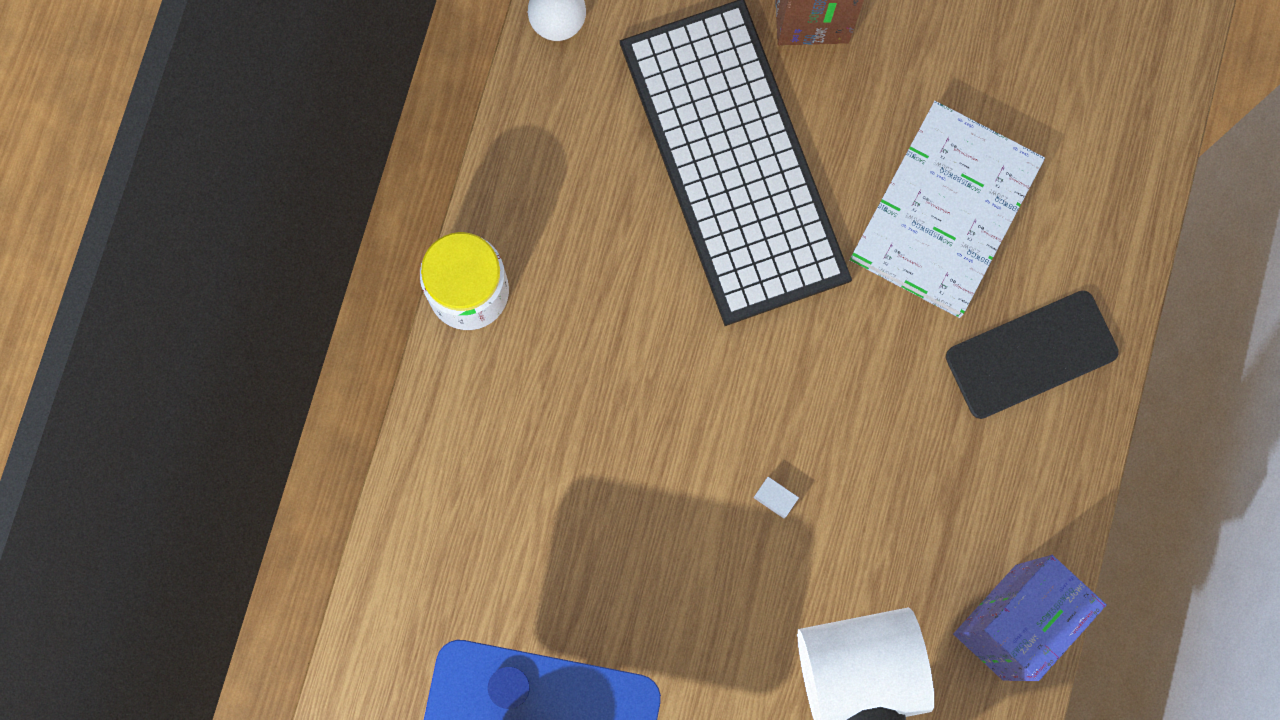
- Give an estimate of the distance between the phone @ x=1031, y=354 and the ball @ x=556, y=17. (Unit: m) Digits only.
= 0.56
- Quick one: depth of the box @ x=1030, y=619 (m)? Digits only.
= 1.62
- What's the depth to the book @ x=947, y=209 (m)? Digits only.
= 1.82
- Any idea how far the book @ x=947, y=209 is from the box @ x=1030, y=619 (m)? Digits only.
= 0.42
